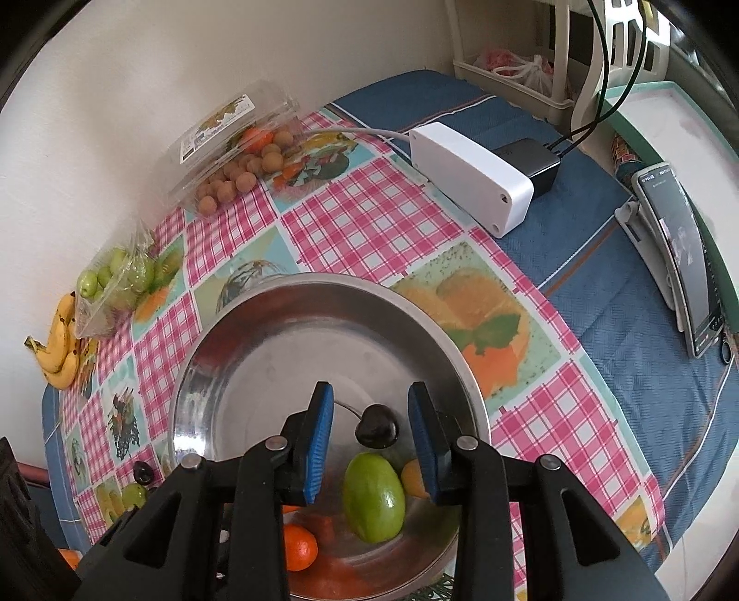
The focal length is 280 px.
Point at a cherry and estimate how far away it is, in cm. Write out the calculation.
Location: (377, 426)
Opposite edges: (355, 427), (389, 408)
Apparent size = sqrt((389 - 355)^2 + (427 - 408)^2) = 39 px
True size ≈ 2.3 cm
Depth = focal length * true size / apparent size = 280 * 2.3 / 39 = 16.5 cm
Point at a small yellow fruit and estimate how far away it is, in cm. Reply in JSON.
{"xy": [412, 479], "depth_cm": 13.8}
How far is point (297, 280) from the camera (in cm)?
18.7
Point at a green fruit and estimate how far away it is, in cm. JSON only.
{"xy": [373, 497], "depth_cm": 13.0}
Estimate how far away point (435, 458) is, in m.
0.07
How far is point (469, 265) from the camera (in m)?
0.20
